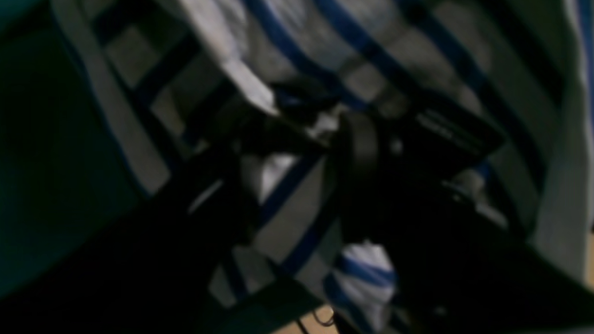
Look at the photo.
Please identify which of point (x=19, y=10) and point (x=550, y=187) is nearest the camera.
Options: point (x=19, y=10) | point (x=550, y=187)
point (x=550, y=187)
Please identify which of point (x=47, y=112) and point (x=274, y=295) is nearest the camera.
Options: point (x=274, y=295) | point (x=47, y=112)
point (x=47, y=112)
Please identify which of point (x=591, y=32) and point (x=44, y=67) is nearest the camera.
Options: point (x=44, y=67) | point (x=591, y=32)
point (x=591, y=32)
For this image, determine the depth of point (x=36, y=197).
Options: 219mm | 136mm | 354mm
136mm
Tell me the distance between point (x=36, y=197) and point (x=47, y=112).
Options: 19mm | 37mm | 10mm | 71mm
37mm
